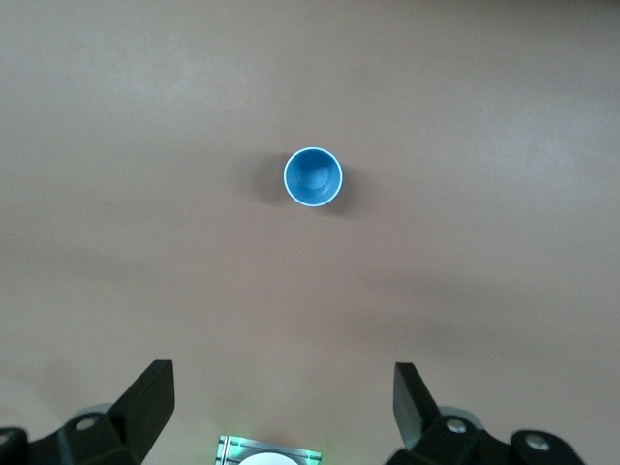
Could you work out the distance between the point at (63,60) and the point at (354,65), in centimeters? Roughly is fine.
45 centimeters.
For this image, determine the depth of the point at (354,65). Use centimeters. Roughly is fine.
57 centimeters.
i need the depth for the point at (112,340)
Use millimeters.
663 millimeters.
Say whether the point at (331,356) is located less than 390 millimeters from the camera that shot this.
No.
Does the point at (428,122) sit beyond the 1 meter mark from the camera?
No.
